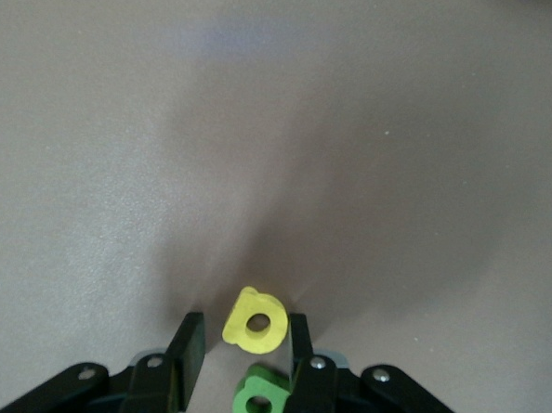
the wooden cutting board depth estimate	not found
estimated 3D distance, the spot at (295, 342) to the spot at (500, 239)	10.4 cm
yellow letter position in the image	(254, 321)
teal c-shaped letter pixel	not found
